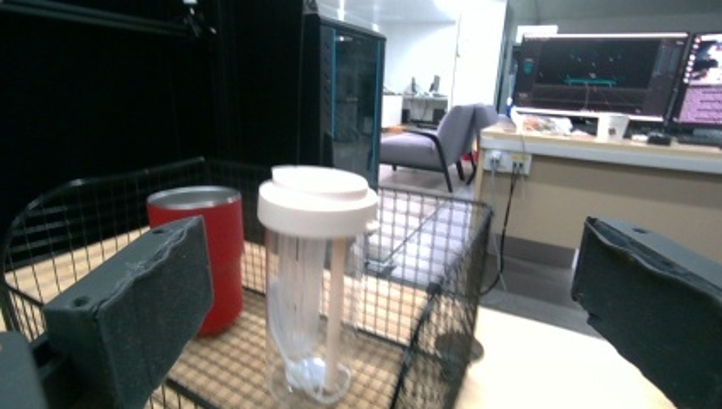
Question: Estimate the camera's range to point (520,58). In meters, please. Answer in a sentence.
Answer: I'd say 1.69 m.

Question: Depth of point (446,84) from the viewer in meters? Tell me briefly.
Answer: Estimated at 4.56 m.

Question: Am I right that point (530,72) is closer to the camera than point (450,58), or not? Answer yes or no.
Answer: yes

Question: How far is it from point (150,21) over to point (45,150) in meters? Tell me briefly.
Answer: ~0.51 m

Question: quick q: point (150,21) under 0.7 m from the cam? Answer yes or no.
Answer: no

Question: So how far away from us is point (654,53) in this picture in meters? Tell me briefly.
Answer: Close to 1.48 m.

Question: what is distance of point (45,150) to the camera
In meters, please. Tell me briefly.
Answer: Somewhere near 1.02 m.

